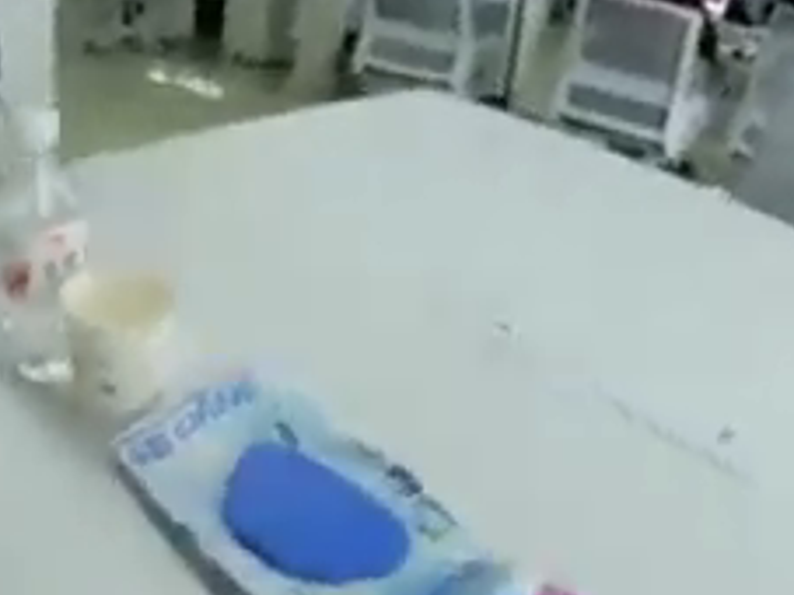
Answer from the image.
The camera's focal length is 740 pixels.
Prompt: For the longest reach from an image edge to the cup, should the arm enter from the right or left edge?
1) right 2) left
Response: 1

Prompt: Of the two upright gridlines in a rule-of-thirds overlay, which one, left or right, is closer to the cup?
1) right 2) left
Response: 2

